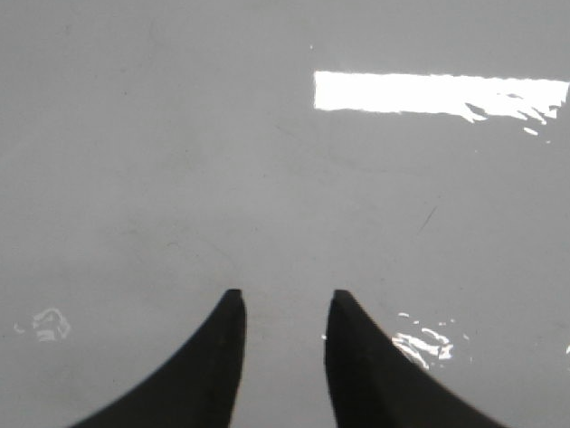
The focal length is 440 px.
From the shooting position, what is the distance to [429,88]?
0.241 metres

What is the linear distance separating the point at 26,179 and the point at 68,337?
0.274 ft

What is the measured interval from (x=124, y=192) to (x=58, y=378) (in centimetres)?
9.5

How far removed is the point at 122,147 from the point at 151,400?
192 millimetres

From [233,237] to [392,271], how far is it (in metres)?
0.083

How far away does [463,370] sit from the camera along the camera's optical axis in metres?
0.221

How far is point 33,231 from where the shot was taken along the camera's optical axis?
23.1 centimetres

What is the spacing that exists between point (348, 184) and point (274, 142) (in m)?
0.045

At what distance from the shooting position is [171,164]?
0.774 ft

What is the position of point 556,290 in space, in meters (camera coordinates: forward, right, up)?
(0.226, 0.136, -0.038)

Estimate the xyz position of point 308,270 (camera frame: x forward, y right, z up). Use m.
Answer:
(0.229, 0.012, -0.029)

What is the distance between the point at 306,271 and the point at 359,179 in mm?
55

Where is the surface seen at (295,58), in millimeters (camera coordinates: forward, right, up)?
(244, 6, 86)

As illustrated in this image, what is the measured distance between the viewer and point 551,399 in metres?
0.218

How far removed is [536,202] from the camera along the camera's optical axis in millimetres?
232

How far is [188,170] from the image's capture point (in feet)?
0.773

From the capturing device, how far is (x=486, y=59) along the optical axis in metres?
0.243

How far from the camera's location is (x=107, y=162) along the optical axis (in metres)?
0.236
